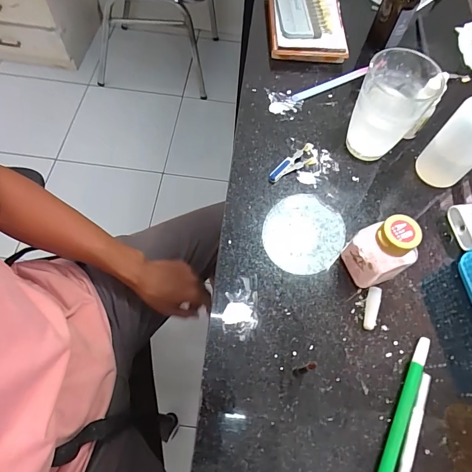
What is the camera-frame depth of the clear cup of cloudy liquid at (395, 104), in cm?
35.0
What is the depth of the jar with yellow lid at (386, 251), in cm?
29.1
